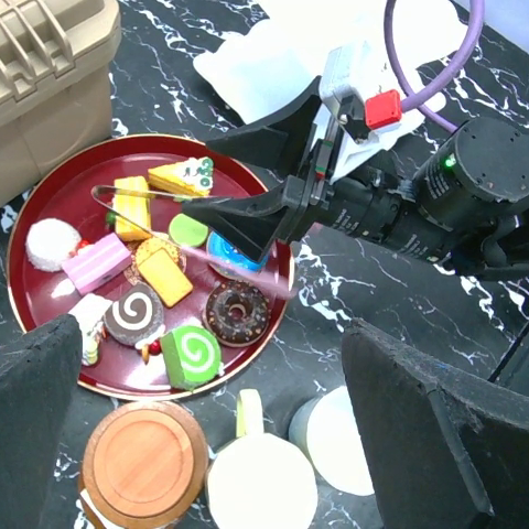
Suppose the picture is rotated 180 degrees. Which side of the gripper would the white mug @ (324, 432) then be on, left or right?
left
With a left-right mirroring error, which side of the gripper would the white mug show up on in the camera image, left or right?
left
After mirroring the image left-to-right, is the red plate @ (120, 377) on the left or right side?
right
